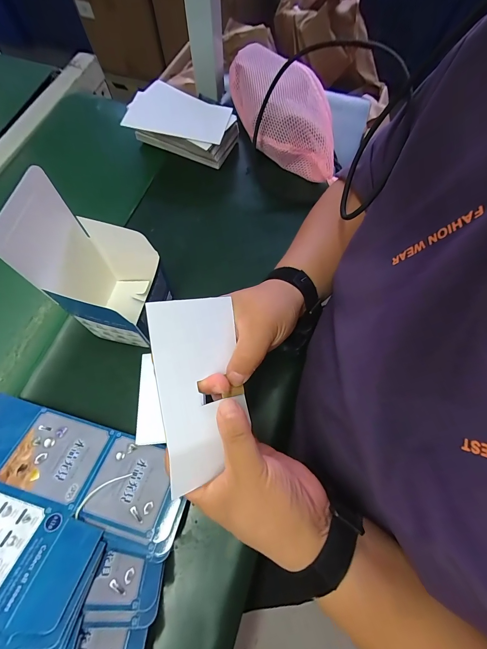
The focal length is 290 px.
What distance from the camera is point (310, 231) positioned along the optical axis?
351mm

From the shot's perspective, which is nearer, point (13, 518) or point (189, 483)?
point (189, 483)

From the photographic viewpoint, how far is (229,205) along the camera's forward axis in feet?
1.45

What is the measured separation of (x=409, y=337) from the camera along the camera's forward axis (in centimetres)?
20.0

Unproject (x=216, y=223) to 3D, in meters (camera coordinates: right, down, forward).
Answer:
(-0.041, -0.151, 0.431)

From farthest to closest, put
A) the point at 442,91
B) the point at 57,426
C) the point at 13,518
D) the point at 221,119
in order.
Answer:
the point at 221,119 → the point at 57,426 → the point at 13,518 → the point at 442,91

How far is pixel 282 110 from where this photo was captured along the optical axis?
43.3 cm

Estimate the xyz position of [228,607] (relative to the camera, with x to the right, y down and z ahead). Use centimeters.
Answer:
(-1.4, 27.4, 27.9)

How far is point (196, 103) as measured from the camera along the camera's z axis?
44.2 centimetres

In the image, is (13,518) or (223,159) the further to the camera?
(223,159)

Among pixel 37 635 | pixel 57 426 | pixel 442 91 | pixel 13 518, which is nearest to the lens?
pixel 442 91

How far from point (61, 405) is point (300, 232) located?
358mm

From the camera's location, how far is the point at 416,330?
19.7 cm

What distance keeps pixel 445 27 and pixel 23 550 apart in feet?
6.52

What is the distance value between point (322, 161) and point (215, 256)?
212 mm

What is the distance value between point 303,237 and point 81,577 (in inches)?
15.80

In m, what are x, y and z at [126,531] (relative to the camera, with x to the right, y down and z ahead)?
(-0.109, 0.193, 0.268)

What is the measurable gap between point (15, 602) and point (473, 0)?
2.06 meters

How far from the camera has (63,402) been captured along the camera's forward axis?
34.3 cm

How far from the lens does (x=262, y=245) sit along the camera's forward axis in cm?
41.3

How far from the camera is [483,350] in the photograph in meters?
0.17

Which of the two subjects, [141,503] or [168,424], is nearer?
[168,424]

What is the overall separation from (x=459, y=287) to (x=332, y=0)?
902 millimetres
